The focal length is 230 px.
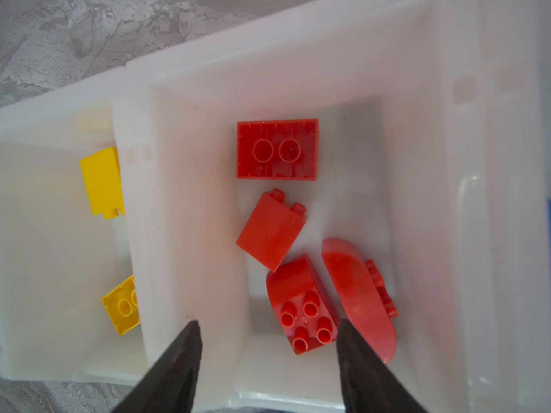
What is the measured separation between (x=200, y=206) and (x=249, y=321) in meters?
0.096

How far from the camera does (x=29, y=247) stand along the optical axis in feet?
0.465

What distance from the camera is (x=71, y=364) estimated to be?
0.161 meters

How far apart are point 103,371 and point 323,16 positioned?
23.1 cm

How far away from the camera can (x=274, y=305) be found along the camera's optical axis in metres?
0.148

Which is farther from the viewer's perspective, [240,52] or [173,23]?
[173,23]

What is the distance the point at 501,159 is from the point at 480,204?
0.041ft

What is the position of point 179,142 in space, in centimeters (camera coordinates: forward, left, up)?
(10.5, 4.4, 2.8)

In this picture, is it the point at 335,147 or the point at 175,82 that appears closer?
the point at 175,82

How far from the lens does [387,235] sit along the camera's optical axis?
14.7 cm

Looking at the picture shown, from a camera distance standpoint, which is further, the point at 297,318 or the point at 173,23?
the point at 173,23

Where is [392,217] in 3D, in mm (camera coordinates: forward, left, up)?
(142, -70, -6)

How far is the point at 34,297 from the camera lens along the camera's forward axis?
14.3 centimetres

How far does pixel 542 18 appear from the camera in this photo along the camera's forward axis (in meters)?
0.061

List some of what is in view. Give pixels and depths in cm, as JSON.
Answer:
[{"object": "rounded red brick", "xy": [303, 310], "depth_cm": 14.0}]

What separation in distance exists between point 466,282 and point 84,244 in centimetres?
23.0

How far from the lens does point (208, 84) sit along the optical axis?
0.096 meters

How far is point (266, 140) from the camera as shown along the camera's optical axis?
0.449 feet
